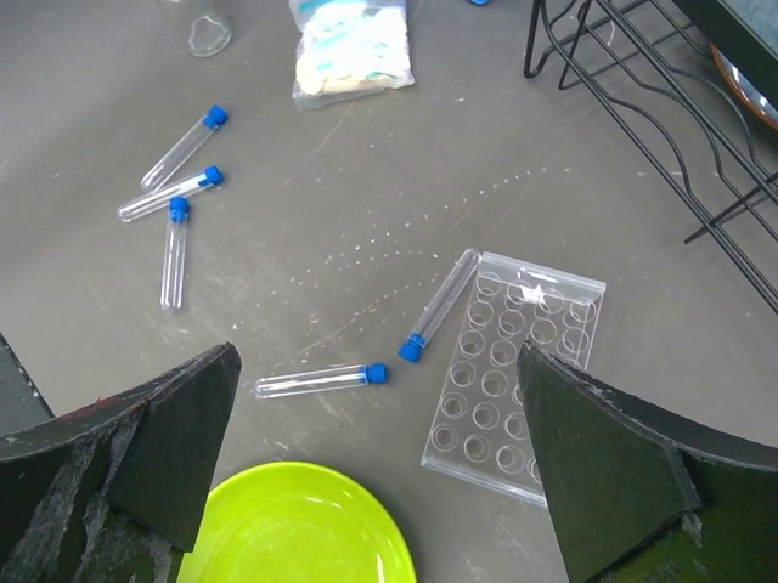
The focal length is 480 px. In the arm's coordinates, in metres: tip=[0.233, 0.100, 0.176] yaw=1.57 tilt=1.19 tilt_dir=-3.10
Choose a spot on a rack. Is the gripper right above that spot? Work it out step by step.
Rack: at (644, 97)
Spot straight below the gripper: (401, 407)
Offset right in the picture ≈ 0.181 m
Offset up in the picture ≈ 0.222 m
Picture right, in the arm's axes = (cos(yaw), sin(yaw)) = (cos(1.57), sin(1.57)) = (0.001, 1.000)
Picture up, in the arm's axes = (-sin(yaw), cos(yaw)) = (-1.000, 0.001)
Move = offset right × picture right + offset up × picture up = 0.181 × (0.001, 1.000) + 0.222 × (-1.000, 0.001) = (-0.222, 0.181) m
New position = tip + move = (0.233, 0.100) + (-0.222, 0.181) = (0.011, 0.281) m
Length of the move = √((-0.222)² + 0.181²) = 0.286 m
Lined up (within 0.02 m)? 0.286 ≥ 0.02, so no
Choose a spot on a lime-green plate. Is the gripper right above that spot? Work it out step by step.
Lime-green plate: at (285, 521)
Spot straight below the gripper: (401, 407)
Offset right in the picture ≈ -0.072 m
Offset up in the picture ≈ -0.069 m
Picture right, in the arm's axes = (cos(yaw), sin(yaw)) = (cos(1.57), sin(1.57)) = (0.001, 1.000)
Picture up, in the arm's axes = (-sin(yaw), cos(yaw)) = (-1.000, 0.001)
Move = offset right × picture right + offset up × picture up = -0.072 × (0.001, 1.000) + (-0.069) × (-1.000, 0.001) = (0.069, -0.072) m
New position = tip + move = (0.233, 0.100) + (0.069, -0.072) = (0.302, 0.028) m
Length of the move = √(0.069² + (-0.072)²) = 0.100 m
Lined up (within 0.02 m)? 0.100 ≥ 0.02, so no
